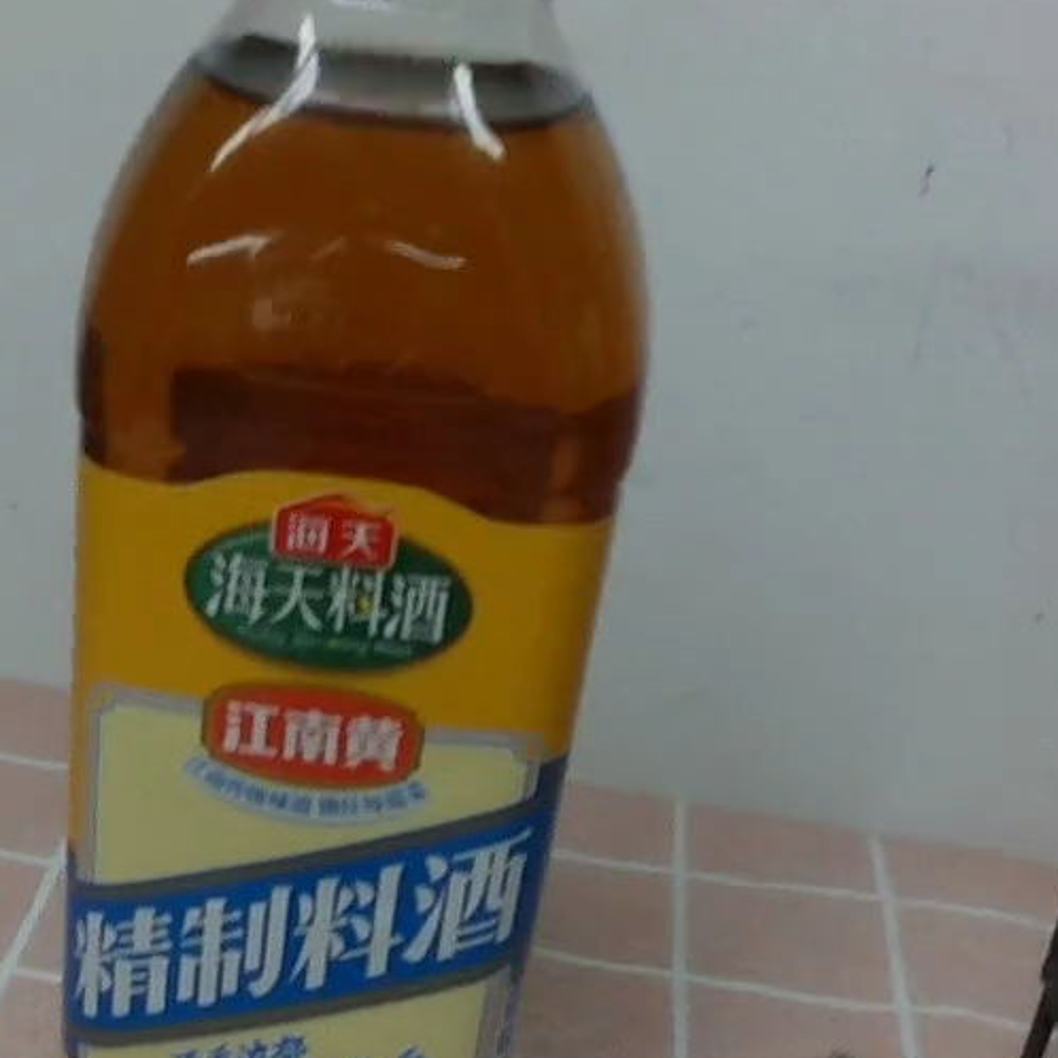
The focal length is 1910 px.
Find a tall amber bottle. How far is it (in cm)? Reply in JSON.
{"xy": [364, 287], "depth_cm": 22.9}
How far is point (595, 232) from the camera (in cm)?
23.5
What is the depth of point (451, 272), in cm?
22.8
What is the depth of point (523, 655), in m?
0.254
